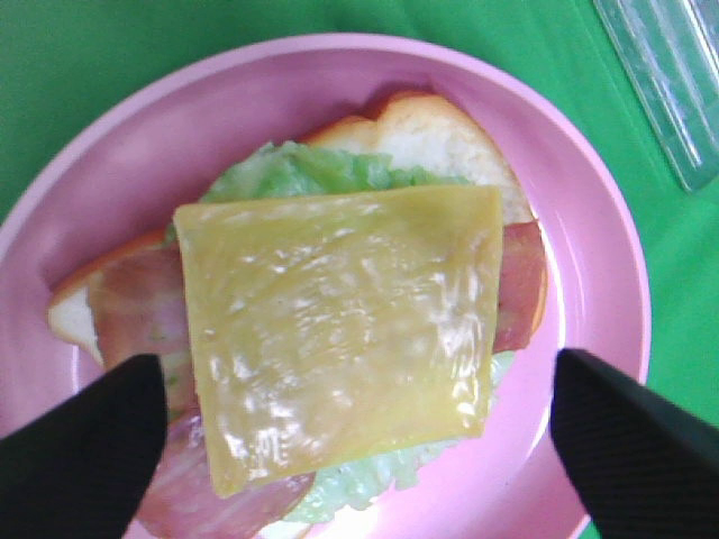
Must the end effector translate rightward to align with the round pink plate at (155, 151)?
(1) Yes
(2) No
2
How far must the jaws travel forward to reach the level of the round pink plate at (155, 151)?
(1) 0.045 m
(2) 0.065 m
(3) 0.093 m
1
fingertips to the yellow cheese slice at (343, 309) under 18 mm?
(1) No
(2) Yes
1
